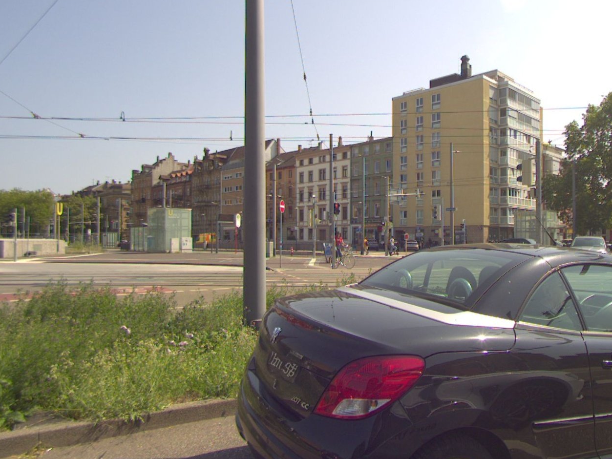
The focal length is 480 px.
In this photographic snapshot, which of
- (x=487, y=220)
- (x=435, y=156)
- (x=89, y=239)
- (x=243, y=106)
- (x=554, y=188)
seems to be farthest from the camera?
(x=435, y=156)

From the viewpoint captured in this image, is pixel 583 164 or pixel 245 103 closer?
pixel 245 103

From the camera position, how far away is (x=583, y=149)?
61079mm

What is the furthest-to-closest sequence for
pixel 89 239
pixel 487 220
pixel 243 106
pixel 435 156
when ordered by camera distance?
pixel 435 156 > pixel 487 220 > pixel 89 239 > pixel 243 106

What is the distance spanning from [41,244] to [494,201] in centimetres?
5382

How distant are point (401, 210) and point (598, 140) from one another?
2836 centimetres

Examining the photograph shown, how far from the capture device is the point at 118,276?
17.8 meters

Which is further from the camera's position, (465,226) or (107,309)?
(465,226)

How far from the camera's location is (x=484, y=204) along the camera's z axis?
6362cm

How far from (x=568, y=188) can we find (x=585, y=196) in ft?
9.02

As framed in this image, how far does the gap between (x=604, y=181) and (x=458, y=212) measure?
2220 centimetres

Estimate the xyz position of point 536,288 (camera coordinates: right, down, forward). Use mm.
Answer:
(1368, 337, 2740)

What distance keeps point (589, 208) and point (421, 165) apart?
23855mm

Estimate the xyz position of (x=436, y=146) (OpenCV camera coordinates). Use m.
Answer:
(19.05, -11.56, 68.32)

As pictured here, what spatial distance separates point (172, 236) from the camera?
47417 mm

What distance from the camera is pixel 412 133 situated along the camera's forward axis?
7144 cm

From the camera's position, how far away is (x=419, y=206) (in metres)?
70.4

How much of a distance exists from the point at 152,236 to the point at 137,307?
44248 mm

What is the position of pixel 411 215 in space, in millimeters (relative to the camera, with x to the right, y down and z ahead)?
(15912, -2020, 71528)

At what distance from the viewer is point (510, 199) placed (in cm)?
6611

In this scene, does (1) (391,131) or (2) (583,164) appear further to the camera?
(1) (391,131)

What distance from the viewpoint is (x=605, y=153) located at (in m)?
57.2

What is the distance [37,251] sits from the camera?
137 ft
